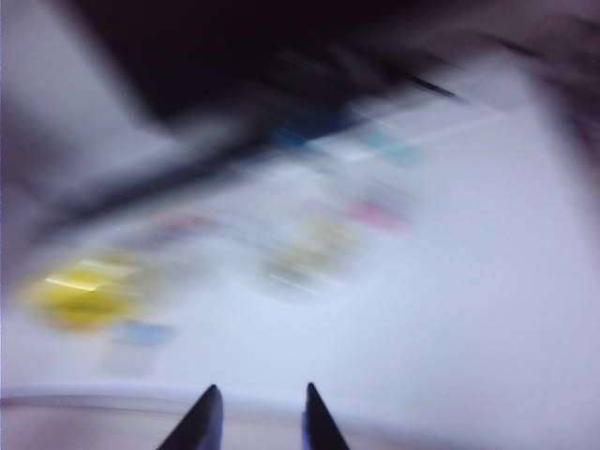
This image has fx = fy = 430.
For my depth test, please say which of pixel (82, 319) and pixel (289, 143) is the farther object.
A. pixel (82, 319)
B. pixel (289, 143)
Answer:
B
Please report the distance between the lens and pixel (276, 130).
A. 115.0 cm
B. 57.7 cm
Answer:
B
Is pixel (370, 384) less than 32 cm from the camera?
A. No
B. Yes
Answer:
B
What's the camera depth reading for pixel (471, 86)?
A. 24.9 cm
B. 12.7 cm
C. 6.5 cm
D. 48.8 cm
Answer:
D
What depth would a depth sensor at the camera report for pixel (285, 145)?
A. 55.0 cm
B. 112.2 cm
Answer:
A
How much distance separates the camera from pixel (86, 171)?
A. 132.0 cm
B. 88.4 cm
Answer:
B
